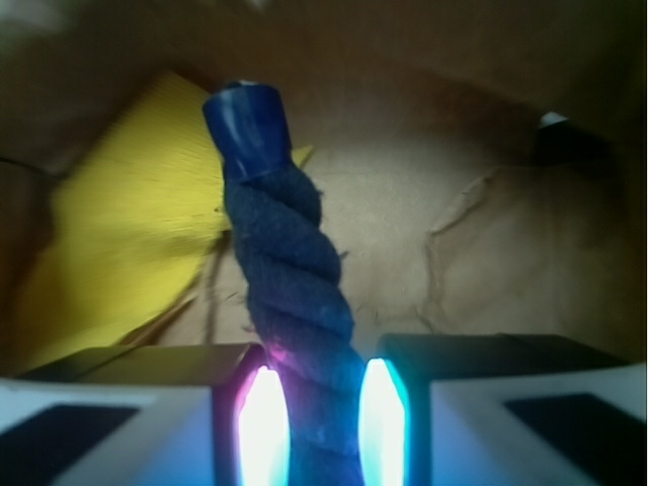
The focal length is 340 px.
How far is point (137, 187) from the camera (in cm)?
13.1
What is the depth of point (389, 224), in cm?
13.5
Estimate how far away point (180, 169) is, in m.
0.129
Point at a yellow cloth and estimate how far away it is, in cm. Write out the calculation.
Location: (140, 218)
Edge pixels: (61, 187), (182, 292)
Apparent span = sqrt((182 - 61)^2 + (292 - 187)^2) = 160 px
True span: about 6.9 cm
Depth = focal length * true span / apparent span = 340 * 6.9 / 160 = 14.7 cm
